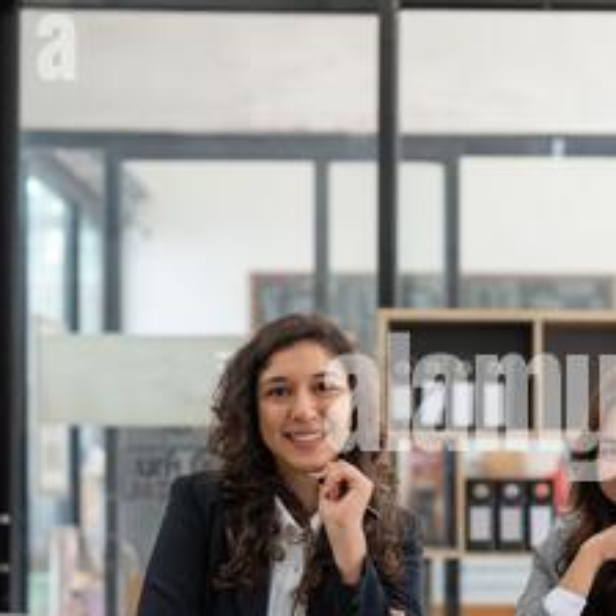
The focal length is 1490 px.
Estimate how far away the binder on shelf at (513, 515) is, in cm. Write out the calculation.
Edges: (512, 480), (512, 550)
Real span ≈ 19.3 cm
Apparent span = 550 - 480 = 70 px
Distance = focal length * real span / apparent span = 1490 * 19.3 / 70 = 410.8 cm
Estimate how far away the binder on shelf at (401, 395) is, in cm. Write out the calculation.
Edges: (400, 359), (400, 432)
Real span ≈ 20.0 cm
Apparent span = 432 - 359 = 73 px
Distance = focal length * real span / apparent span = 1490 * 20.0 / 73 = 408.2 cm
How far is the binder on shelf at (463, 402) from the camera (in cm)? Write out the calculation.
Edges: (466, 379), (461, 430)
Real span ≈ 14.2 cm
Apparent span = sqrt((466 - 461)^2 + (430 - 379)^2) = 51 px
Distance = focal length * real span / apparent span = 1490 * 14.2 / 51 = 414.9 cm
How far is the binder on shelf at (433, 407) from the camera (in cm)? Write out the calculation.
Edges: (433, 379), (430, 429)
Real span ≈ 14.0 cm
Apparent span = sqrt((433 - 430)^2 + (429 - 379)^2) = 50 px
Distance = focal length * real span / apparent span = 1490 * 14.0 / 50 = 417.2 cm
